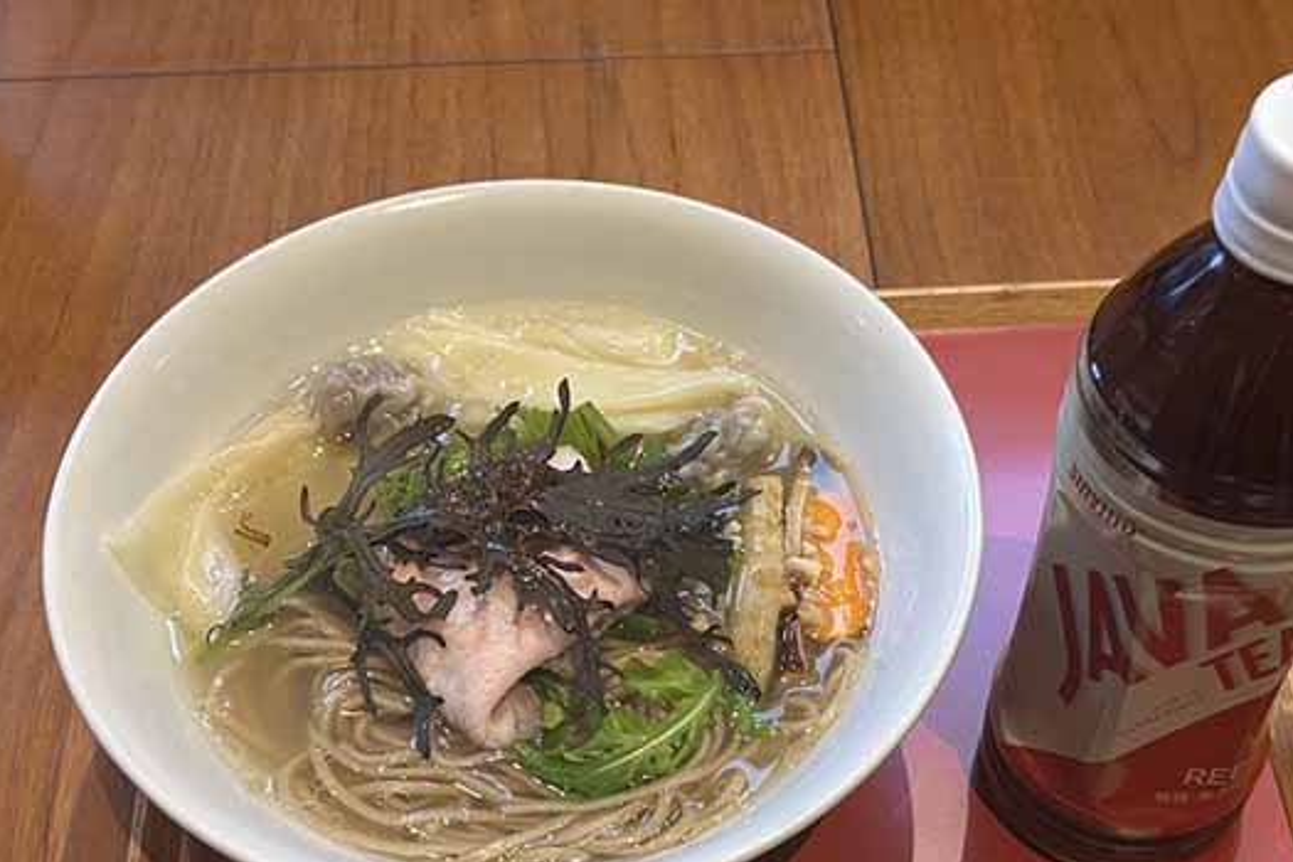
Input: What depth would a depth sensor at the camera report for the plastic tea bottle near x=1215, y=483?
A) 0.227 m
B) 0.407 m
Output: B
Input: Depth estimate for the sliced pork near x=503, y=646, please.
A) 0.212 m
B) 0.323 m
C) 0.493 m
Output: C
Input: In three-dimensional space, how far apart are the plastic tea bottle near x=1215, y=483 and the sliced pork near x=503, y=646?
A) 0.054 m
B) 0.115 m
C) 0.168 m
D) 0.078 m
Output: C
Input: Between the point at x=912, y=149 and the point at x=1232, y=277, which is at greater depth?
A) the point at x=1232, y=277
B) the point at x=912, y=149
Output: B
